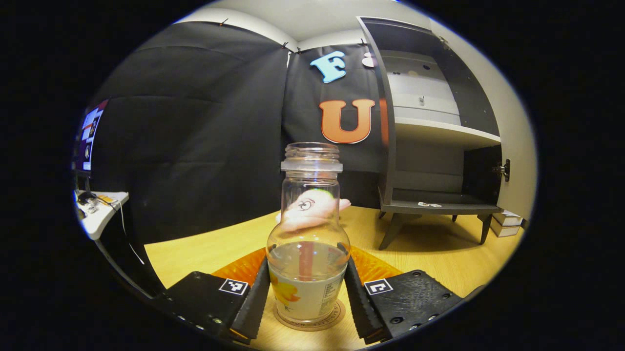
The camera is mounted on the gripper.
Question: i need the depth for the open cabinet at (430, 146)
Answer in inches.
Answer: 16.0 in

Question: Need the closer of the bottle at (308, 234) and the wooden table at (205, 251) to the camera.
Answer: The bottle

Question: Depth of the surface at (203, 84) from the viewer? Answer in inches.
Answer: 21.6 in

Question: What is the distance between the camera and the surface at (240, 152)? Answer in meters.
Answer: 0.732 m

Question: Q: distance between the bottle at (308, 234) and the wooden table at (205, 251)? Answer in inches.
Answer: 12.7 in

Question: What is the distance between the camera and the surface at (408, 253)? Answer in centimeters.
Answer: 27.3 cm

